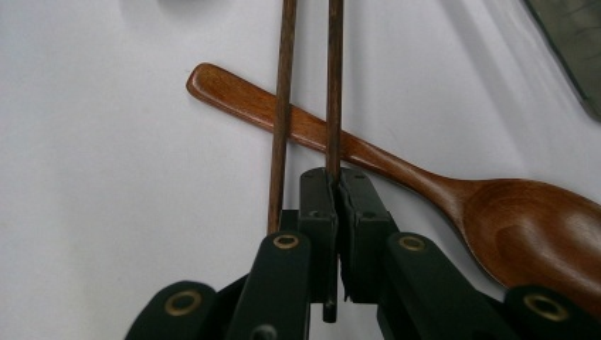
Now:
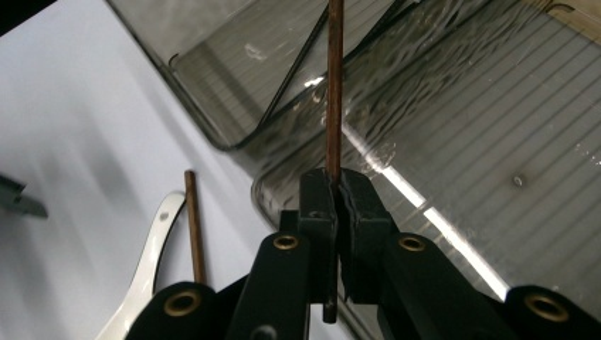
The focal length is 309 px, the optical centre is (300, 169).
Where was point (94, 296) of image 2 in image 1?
out of view
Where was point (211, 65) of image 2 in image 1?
out of view
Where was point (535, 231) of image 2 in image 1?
out of view
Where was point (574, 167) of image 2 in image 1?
out of view
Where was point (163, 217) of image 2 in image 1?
out of view
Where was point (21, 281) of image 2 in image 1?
out of view
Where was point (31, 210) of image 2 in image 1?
moved
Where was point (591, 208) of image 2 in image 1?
out of view
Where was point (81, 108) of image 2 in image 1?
out of view
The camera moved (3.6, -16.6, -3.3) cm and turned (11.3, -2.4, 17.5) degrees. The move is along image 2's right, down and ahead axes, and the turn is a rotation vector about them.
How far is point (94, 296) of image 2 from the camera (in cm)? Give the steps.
In image 1: out of view, so can't triangulate
Estimated depth ≈ 21.1 cm
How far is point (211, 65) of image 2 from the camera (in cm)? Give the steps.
In image 1: out of view, so can't triangulate
Estimated depth ≈ 25.7 cm
